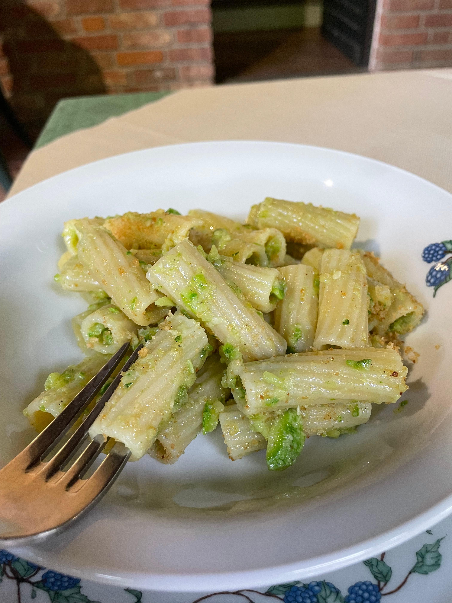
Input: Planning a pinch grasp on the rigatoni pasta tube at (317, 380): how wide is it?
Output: The width of the rigatoni pasta tube at (317, 380) is 1.3 cm.
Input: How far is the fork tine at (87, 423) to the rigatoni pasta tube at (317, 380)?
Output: The distance of the fork tine at (87, 423) from the rigatoni pasta tube at (317, 380) is about 5.9 cm.
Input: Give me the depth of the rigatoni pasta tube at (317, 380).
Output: The distance between the lens and the rigatoni pasta tube at (317, 380) is 16.2 cm.
